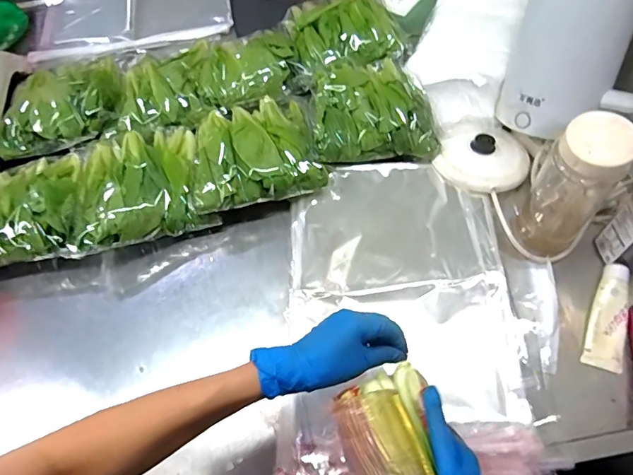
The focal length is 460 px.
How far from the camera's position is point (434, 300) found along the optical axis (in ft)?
1.874

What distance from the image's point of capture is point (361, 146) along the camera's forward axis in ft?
2.208

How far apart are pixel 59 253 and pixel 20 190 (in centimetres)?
13.0

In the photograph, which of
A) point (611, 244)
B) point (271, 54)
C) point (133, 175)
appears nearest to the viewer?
point (611, 244)

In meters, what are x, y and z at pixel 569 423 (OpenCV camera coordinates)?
(0.288, 0.211, 0.522)

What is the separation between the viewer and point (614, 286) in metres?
0.582

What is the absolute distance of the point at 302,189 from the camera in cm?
66.0

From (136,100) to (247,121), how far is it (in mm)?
219

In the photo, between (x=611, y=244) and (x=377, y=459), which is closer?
(x=377, y=459)

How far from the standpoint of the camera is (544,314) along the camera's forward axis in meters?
0.581

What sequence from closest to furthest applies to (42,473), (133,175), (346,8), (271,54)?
1. (42,473)
2. (133,175)
3. (271,54)
4. (346,8)

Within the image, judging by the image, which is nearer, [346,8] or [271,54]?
[271,54]

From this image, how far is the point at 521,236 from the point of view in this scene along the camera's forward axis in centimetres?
65.3

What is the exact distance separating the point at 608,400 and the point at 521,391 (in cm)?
10.8

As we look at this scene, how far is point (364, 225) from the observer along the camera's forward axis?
65.5 centimetres

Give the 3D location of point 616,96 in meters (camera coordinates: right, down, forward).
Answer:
(0.411, -0.193, 0.628)

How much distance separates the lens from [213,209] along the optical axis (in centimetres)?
65.2

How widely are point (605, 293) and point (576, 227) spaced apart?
0.301 feet

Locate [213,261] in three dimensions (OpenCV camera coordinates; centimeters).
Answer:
(-15.3, 3.5, 67.7)

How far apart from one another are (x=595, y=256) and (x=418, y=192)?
0.253 m

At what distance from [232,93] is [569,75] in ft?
1.694

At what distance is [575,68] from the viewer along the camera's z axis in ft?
2.158
